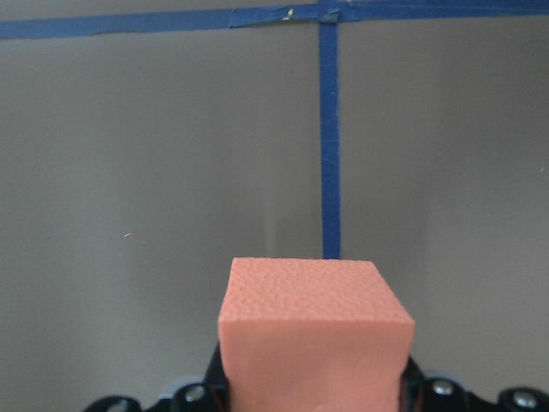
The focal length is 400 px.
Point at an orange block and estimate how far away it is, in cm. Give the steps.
Position in the image: (317, 332)
Opposite edges: (220, 335), (412, 335)
Apparent size = 412 − 220 = 192 px
Actual size ≈ 5.6 cm
Depth = focal length × actual size ÷ apparent size = 400 × 5.6 ÷ 192 = 11.7 cm
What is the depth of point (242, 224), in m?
0.217
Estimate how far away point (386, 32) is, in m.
0.203
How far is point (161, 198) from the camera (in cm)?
21.6
